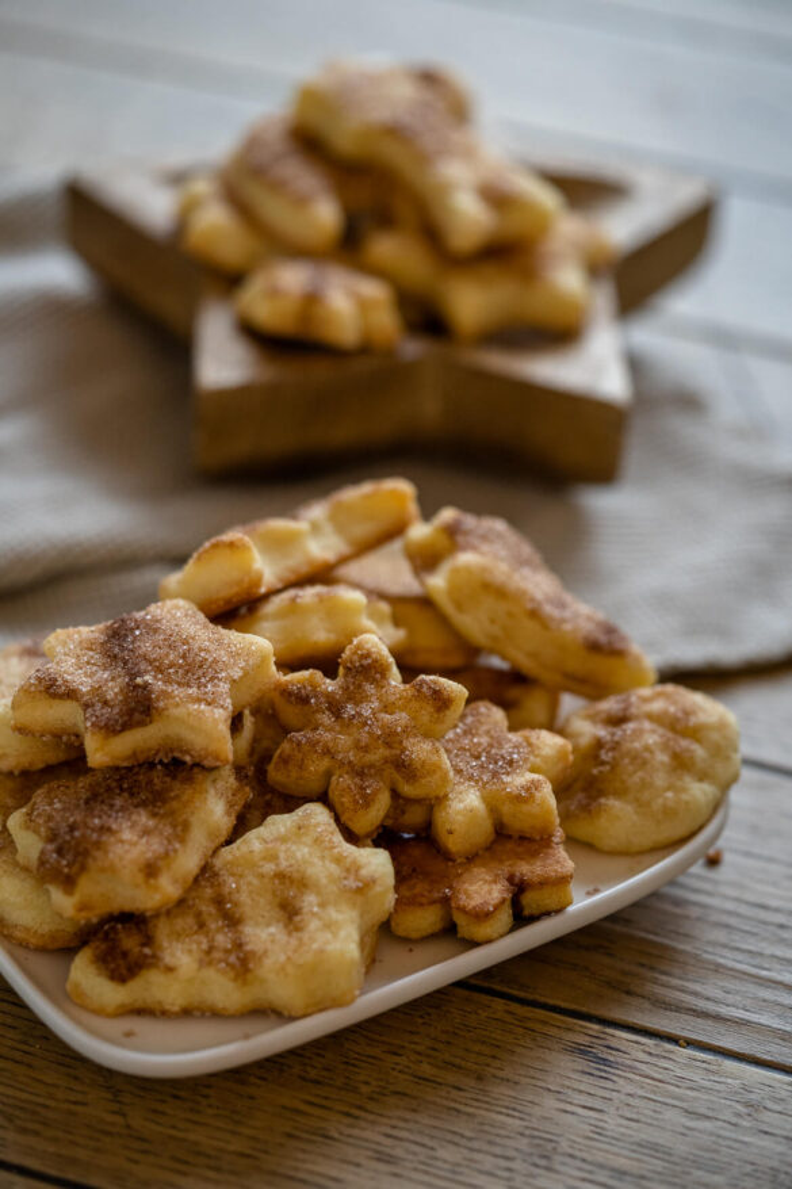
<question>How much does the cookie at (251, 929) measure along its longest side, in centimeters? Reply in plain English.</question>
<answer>In real life, the cookie at (251, 929) is about 7.9 cm long.</answer>
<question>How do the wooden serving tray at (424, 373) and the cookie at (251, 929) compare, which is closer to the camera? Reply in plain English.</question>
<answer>In this photo, of the wooden serving tray at (424, 373) and the cookie at (251, 929), the one closer to the camera is the cookie.</answer>
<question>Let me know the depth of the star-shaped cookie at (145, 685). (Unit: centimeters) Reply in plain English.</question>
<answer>The distance between the lens and the star-shaped cookie at (145, 685) is 50.3 cm.</answer>
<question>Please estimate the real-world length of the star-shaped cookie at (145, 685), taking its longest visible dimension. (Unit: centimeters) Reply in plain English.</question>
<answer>A ruler laid along the star-shaped cookie at (145, 685) would read about 6.2 cm.</answer>
